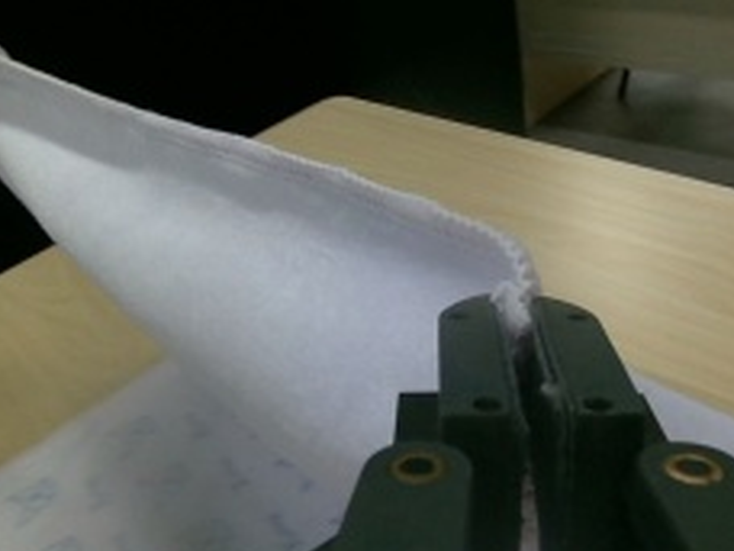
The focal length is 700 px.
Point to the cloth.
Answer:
(252, 298)

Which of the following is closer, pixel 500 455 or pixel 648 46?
pixel 500 455

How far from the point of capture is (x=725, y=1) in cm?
136.7

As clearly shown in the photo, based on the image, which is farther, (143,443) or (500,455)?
(143,443)

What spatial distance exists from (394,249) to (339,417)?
34 millimetres

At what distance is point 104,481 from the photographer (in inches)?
15.52

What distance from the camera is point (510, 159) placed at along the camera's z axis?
1.841 feet

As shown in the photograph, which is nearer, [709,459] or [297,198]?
[709,459]

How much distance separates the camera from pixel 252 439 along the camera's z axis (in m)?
0.385

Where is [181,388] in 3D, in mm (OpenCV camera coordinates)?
(-111, 69, 440)

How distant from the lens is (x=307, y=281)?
0.511 ft

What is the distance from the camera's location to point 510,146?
1.910 feet

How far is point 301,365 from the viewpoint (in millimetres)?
143

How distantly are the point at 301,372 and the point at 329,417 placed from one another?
1.5 centimetres

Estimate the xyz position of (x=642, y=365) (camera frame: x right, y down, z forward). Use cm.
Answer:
(14.2, 4.6, 34.4)

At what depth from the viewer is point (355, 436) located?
0.412 ft

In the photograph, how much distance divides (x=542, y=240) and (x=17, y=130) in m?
0.303

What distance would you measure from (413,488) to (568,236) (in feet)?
1.357
